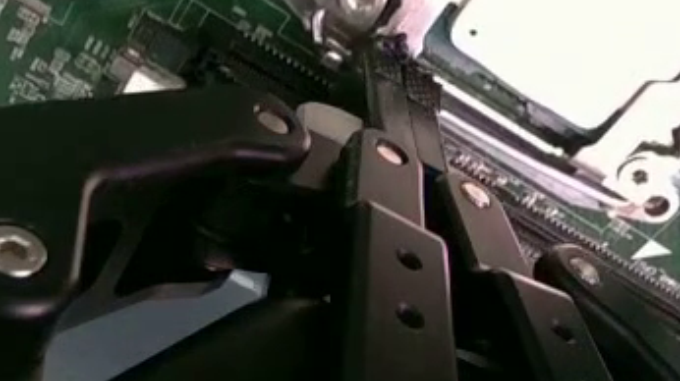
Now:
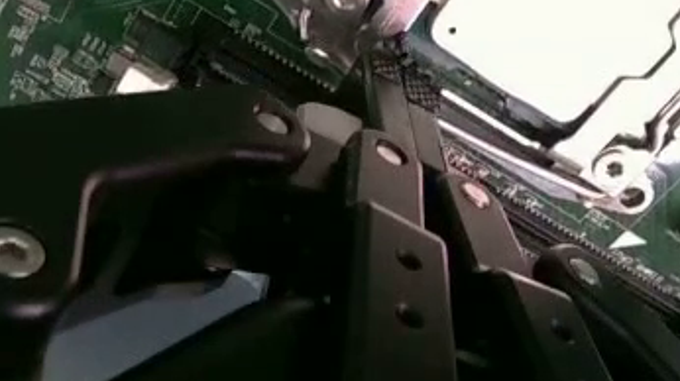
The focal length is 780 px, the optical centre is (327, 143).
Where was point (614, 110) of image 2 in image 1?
[640, 116]
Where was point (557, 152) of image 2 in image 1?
[580, 159]
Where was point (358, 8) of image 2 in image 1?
[375, 10]
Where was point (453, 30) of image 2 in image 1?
[473, 32]
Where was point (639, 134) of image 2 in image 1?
[666, 140]
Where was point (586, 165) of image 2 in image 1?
[610, 173]
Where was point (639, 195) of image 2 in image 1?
[664, 203]
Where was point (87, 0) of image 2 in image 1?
[90, 2]
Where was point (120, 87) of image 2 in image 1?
[124, 90]
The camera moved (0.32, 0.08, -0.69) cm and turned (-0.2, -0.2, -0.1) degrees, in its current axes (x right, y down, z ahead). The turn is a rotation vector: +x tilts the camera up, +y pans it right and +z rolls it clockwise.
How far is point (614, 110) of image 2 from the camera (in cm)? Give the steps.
Match in image 1: (640, 116)
Lens distortion: small
Corrected for the turn = (640, 116) rotated by (0.2, 0.2, 0.1) degrees = (643, 114)
Disparity in x = 643 − 614 = 29 px
Pixels from centre = 643 − 327 = 316 px
Depth = (focal length × move right − pixels from centre × move ahead) ÷ disparity = (780 × 0.32 − 316 × (-0.69)) ÷ 29 = (249.6 − (-218.04)) ÷ 29 = 467.64 ÷ 29 = 16.1 cm
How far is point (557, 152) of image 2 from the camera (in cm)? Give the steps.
Match in image 1: (580, 159)
Lens distortion: small
Corrected for the turn = (580, 159) rotated by (0.2, 0.2, 0.1) degrees = (583, 157)
Disparity in x = 583 − 557 = 26 px
Pixels from centre = 583 − 327 = 256 px
Depth = (focal length × move right − pixels from centre × move ahead) ÷ disparity = (780 × 0.32 − 256 × (-0.69)) ÷ 26 = (249.6 − (-176.64)) ÷ 26 = 426.24 ÷ 26 = 16.4 cm
